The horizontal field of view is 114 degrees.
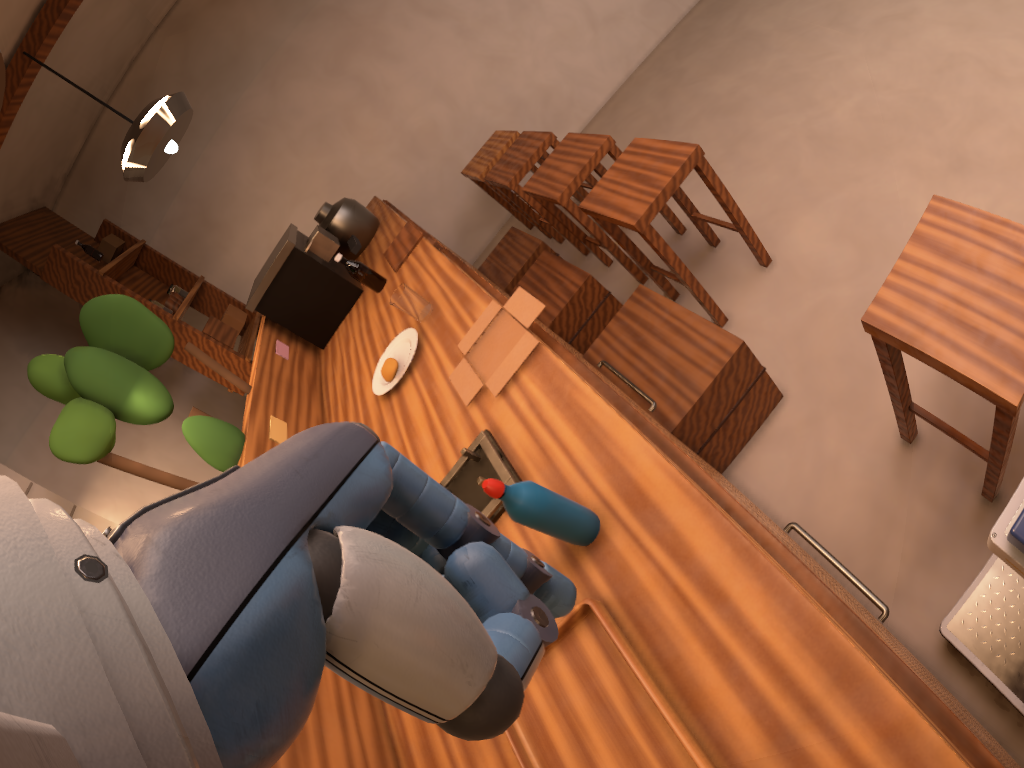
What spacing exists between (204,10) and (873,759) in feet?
14.513

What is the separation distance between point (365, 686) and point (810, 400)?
1.875m

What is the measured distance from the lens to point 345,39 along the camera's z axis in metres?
2.962

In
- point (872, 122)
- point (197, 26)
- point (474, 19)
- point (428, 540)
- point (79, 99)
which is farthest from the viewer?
point (474, 19)

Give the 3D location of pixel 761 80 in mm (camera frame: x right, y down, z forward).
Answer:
(1559, -1896, 2550)

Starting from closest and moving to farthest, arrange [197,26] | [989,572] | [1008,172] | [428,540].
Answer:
[428,540] → [989,572] → [1008,172] → [197,26]

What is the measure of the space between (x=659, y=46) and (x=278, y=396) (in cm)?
427.3

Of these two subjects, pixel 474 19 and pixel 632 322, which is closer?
pixel 632 322

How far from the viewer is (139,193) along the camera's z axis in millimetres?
2864

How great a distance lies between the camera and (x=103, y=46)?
1.874m

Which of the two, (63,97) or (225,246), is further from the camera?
(225,246)

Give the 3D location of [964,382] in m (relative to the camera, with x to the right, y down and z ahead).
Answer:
(0.866, -0.003, 0.712)

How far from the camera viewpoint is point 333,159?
3.357 m

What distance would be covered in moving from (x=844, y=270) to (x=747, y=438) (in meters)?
0.792

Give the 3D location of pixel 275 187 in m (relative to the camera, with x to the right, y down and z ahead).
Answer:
(-1.727, -1.435, 3.283)

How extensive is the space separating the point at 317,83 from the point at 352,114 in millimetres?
360

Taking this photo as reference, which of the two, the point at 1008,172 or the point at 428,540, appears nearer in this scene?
the point at 428,540

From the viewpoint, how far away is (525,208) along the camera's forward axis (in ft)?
10.143

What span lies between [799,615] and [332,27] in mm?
4025

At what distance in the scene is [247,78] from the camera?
9.285 feet

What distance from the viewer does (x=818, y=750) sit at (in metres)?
0.344

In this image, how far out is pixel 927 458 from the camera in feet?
3.932

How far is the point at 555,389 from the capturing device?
89.7 cm
